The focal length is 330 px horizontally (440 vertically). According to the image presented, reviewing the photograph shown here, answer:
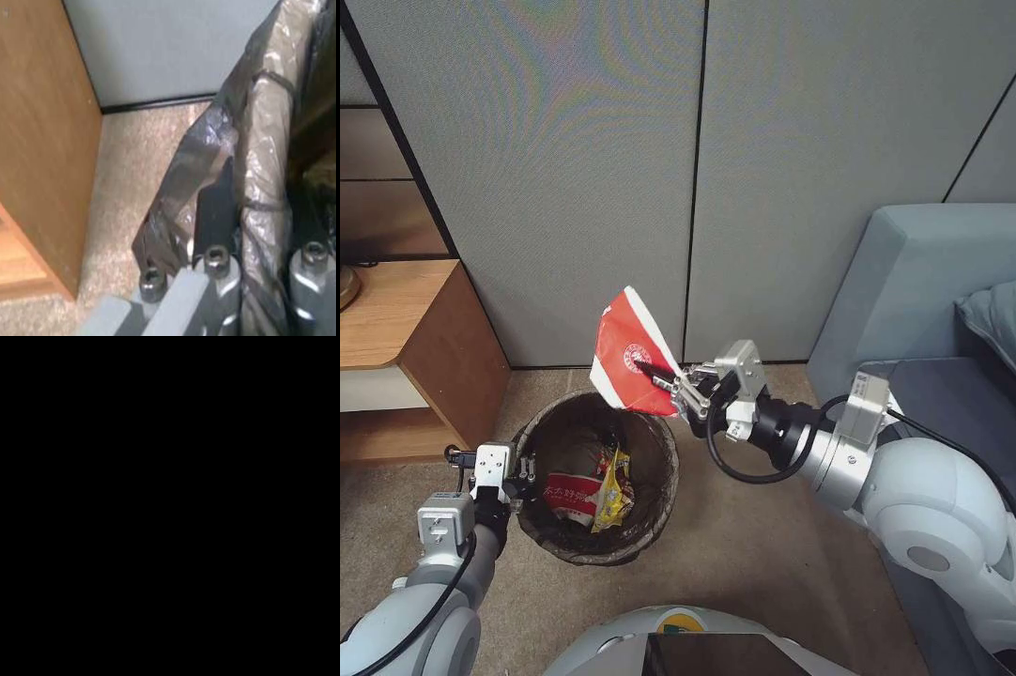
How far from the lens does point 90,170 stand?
63.1 cm

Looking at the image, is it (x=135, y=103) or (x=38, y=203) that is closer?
(x=38, y=203)

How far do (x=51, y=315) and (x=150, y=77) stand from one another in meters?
0.354

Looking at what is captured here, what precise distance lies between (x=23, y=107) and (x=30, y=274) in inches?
7.32

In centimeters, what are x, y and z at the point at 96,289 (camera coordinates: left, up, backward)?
(10.8, -14.3, -54.4)

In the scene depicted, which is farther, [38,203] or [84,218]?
[84,218]

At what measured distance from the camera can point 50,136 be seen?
51.0cm

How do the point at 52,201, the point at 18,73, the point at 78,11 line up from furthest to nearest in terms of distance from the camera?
the point at 78,11 → the point at 52,201 → the point at 18,73

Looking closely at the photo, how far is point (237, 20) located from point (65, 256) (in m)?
0.400

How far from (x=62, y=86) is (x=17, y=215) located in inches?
7.37

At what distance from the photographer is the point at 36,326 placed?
54.6cm

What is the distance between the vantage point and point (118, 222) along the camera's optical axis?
1.940ft

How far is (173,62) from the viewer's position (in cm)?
62.7

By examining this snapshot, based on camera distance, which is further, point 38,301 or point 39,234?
point 38,301

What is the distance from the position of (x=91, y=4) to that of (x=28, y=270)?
32.7cm

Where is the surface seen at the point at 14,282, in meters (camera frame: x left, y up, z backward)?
(0.219, -0.124, -0.521)

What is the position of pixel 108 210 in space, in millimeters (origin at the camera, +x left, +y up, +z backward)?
(100, -57, -607)

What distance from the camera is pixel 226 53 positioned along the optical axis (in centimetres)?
60.6

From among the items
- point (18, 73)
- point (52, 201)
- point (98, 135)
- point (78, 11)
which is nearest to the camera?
point (18, 73)

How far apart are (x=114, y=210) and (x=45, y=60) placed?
0.704 ft

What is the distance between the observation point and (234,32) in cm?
57.8

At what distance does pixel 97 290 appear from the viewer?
54.4cm

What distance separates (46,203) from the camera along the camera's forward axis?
1.607 ft
